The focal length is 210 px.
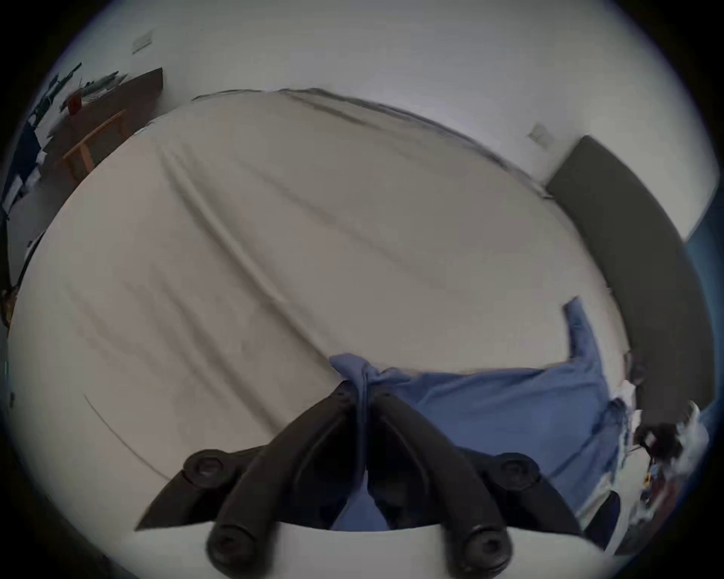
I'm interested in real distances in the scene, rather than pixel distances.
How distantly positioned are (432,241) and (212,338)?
0.889 feet

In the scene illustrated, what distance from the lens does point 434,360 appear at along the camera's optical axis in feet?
0.614

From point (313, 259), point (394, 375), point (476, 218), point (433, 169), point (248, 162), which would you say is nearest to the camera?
point (394, 375)

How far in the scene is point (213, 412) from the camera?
11.4 centimetres

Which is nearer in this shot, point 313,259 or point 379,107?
point 313,259

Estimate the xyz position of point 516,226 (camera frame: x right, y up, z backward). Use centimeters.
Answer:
(37.1, 15.3, -41.4)

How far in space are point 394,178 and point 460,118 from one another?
0.826 metres

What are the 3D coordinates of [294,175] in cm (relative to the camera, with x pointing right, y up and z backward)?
(-9.8, 16.5, -26.9)

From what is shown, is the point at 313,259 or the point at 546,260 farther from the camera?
the point at 546,260

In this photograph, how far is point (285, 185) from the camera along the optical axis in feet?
0.827

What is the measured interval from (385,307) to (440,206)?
0.765 ft

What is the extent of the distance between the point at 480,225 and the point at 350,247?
268 millimetres

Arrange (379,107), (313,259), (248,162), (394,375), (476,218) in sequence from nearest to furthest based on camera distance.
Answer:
1. (394,375)
2. (313,259)
3. (248,162)
4. (476,218)
5. (379,107)

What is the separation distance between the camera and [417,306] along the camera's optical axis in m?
0.213

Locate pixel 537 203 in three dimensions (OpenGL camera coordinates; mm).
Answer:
(743, 369, -661)

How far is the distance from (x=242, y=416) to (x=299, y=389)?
0.048 metres

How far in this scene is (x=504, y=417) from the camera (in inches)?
6.73

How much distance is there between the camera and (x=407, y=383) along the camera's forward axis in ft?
0.547

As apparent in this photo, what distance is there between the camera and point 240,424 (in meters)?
0.117

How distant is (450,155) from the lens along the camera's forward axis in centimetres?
53.0

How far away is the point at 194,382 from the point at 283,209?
0.201 metres

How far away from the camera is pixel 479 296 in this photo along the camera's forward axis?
248mm
